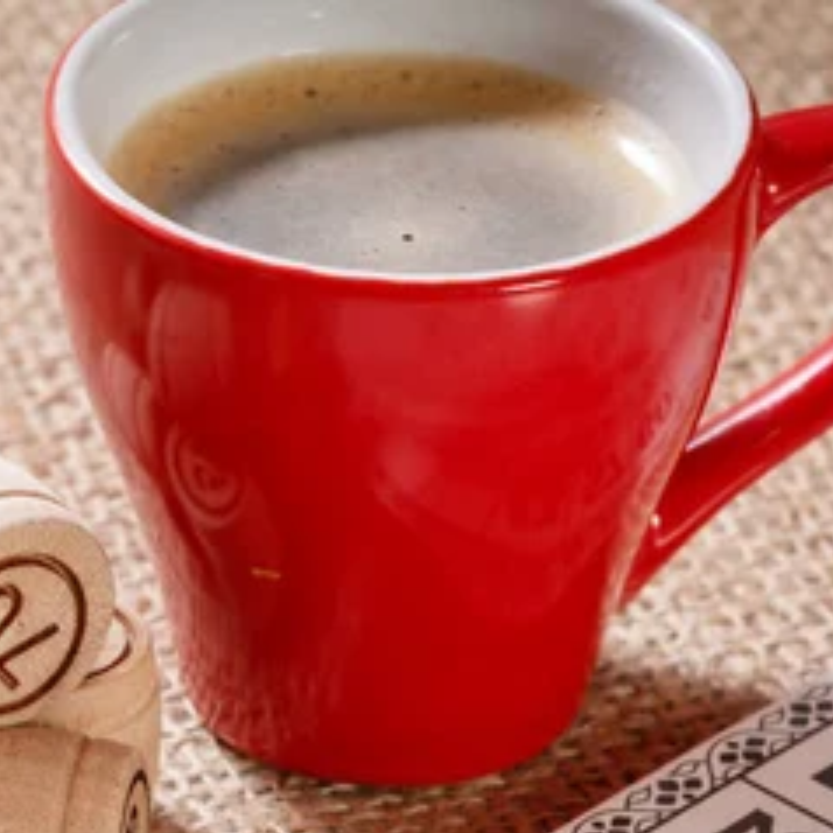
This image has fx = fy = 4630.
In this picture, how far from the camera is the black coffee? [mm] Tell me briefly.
408 mm or so.
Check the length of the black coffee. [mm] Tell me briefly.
Estimated 51 mm.
